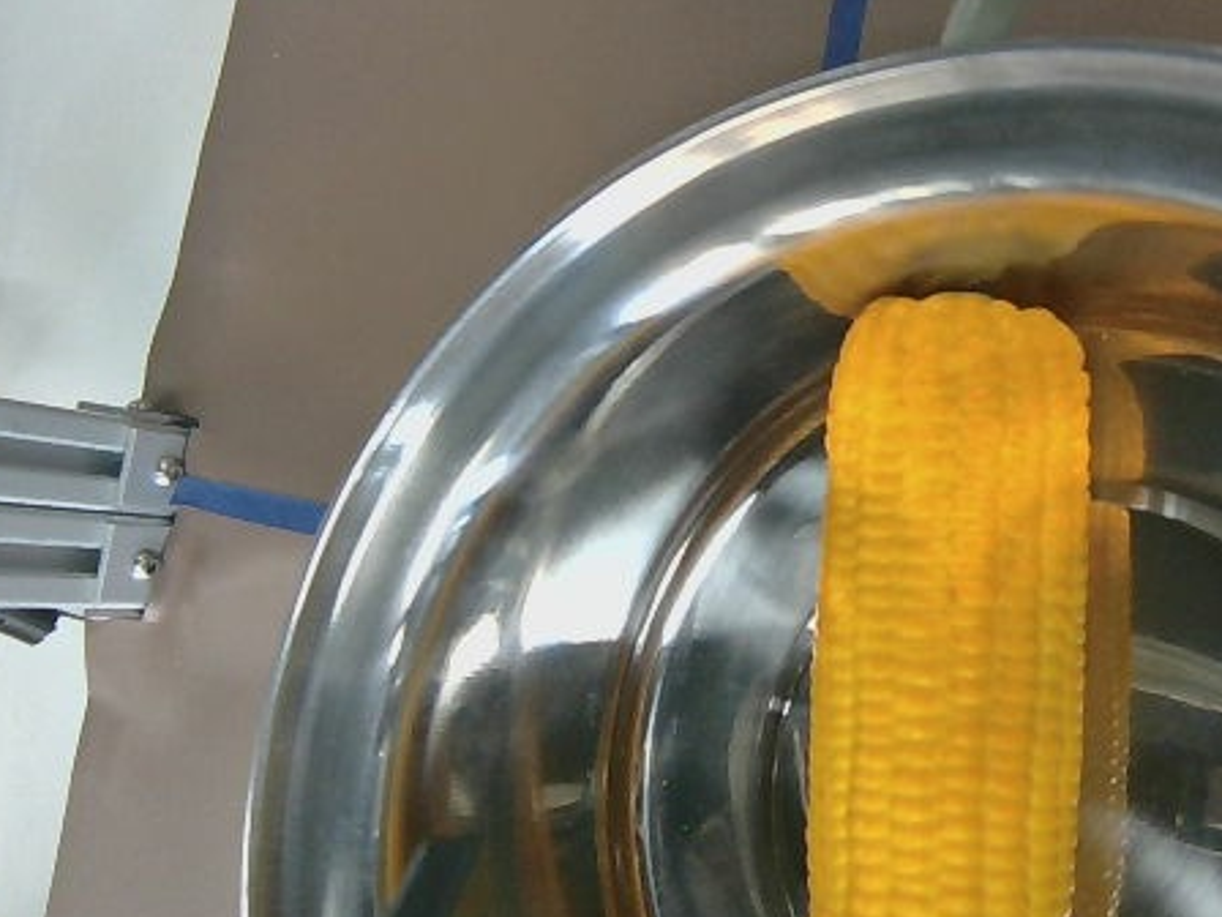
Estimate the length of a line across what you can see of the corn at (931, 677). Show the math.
Physical size: about 4.4 cm
Edges: (813, 674), (1080, 683)
Apparent size = sqrt((1080 - 813)^2 + (683 - 674)^2) = 267 px
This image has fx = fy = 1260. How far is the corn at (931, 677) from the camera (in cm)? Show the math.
Distance = focal length * physical size / apparent size = 1260 * 4.4 / 267 = 20.8 cm
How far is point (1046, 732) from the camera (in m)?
0.204
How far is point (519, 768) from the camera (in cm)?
24.7
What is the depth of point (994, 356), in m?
0.212
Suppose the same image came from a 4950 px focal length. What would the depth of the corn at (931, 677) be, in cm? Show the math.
Distance = focal length * physical size / apparent size = 4950 * 4.4 / 267 = 81.6 cm
